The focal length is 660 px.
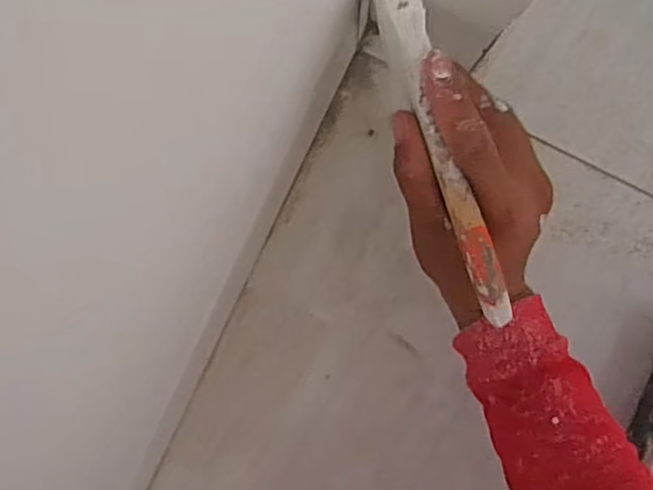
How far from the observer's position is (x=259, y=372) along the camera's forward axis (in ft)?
1.573

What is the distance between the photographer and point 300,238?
475 mm

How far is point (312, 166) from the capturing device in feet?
1.543

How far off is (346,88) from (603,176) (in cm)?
19.4

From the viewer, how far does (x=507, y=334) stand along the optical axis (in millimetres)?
364

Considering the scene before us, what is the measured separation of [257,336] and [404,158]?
194 mm

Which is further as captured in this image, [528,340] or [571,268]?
[571,268]

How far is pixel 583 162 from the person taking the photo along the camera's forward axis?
1.526ft

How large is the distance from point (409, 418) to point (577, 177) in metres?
0.214

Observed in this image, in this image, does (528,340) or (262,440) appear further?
(262,440)

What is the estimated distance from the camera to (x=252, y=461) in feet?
1.586

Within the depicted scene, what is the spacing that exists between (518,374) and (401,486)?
0.569 feet

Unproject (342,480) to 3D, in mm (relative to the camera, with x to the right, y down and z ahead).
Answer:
(13, 177, 481)

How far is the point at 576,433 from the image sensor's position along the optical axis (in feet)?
1.134

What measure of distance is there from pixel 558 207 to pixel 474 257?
18.3 centimetres

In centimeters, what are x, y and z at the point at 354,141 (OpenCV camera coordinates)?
(2.0, -7.1, 46.3)

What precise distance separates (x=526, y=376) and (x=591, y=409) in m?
0.044

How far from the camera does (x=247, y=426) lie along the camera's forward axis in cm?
48.2

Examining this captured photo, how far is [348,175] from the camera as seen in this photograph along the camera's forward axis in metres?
0.467

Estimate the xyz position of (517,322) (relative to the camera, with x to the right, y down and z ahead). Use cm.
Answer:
(10.9, 4.5, 36.7)
